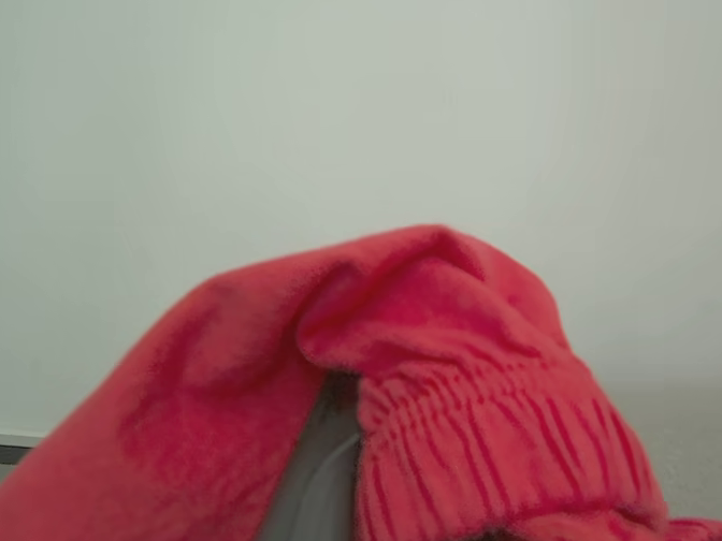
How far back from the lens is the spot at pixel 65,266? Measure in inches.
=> 29.5 inches.
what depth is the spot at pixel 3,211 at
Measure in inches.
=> 28.8 inches.
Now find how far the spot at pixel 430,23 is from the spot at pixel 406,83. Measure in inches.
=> 2.7 inches.
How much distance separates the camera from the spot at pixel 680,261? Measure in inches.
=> 26.0 inches.
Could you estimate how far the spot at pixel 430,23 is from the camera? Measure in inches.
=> 24.1 inches.
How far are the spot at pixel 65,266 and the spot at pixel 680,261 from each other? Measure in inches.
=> 32.7 inches.
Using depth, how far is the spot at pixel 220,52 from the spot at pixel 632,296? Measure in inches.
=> 23.7 inches.
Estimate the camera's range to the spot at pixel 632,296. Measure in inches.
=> 26.9 inches.
